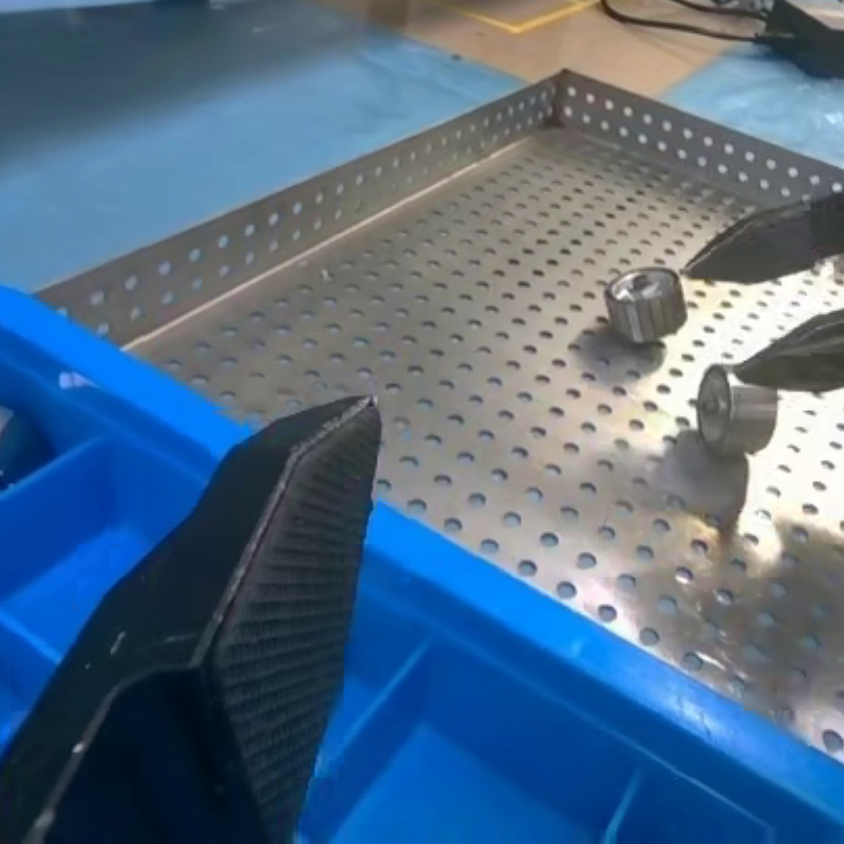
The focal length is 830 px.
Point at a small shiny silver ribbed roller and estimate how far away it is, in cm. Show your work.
Location: (642, 301)
Opposite edges: (608, 315), (681, 296)
Span in the image = sqrt((681 - 608)^2 + (315 - 296)^2) = 75 px
Actual span: about 3.5 cm
Depth = focal length * actual span / span in the image = 830 * 3.5 / 75 = 38.7 cm
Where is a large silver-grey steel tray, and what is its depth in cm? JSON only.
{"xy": [430, 276], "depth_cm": 41.4}
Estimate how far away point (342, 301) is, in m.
0.384
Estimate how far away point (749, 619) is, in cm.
27.0
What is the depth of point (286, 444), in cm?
8.6
